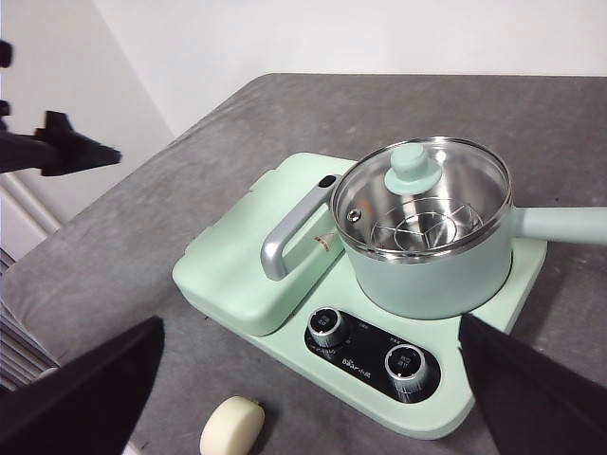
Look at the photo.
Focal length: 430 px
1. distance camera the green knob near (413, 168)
That's 13.4 inches.
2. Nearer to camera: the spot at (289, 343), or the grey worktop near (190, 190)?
It's the spot at (289, 343).
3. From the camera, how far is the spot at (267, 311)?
16.5 inches from the camera.
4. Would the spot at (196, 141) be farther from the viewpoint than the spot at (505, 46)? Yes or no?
Yes.
